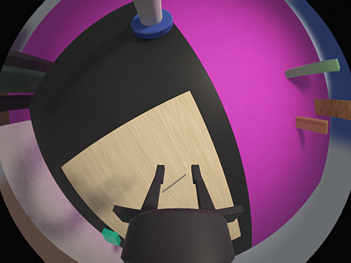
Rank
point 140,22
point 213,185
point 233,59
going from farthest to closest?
point 233,59, point 213,185, point 140,22

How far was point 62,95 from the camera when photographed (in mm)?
190

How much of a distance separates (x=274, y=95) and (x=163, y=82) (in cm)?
138.8

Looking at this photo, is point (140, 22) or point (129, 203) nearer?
point (140, 22)

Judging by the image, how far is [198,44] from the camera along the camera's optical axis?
0.82 meters

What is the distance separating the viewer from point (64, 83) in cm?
18.4

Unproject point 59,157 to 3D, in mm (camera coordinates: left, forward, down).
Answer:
(364, 219, 83)

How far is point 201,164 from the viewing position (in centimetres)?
23.2

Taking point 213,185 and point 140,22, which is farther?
point 213,185

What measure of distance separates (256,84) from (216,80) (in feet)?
1.56

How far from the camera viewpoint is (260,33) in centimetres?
77.0

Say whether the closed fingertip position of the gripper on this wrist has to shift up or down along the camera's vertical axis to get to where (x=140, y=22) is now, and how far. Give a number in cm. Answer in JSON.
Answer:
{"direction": "up", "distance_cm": 26.6}

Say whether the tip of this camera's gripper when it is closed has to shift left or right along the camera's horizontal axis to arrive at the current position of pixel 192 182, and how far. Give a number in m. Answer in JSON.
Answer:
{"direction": "right", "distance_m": 0.035}

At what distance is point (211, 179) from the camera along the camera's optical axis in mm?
240

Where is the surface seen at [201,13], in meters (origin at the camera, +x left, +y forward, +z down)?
(-0.277, 0.735, -1.258)

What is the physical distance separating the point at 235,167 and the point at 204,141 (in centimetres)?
10.7

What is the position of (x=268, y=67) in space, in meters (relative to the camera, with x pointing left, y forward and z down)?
(-1.060, 0.858, -0.734)

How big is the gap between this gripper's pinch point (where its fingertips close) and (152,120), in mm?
118

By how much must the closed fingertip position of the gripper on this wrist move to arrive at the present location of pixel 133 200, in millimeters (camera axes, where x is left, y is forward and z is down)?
(111, 123, 139)

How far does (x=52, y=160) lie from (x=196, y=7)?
1.67 m

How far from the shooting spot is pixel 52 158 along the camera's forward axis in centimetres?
21.9

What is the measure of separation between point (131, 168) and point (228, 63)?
1109mm

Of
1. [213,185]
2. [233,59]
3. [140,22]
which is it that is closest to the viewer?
[140,22]

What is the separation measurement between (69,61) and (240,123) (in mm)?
1198

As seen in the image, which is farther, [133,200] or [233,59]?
[233,59]

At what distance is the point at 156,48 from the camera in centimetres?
18.7

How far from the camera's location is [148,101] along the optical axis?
8.12 inches
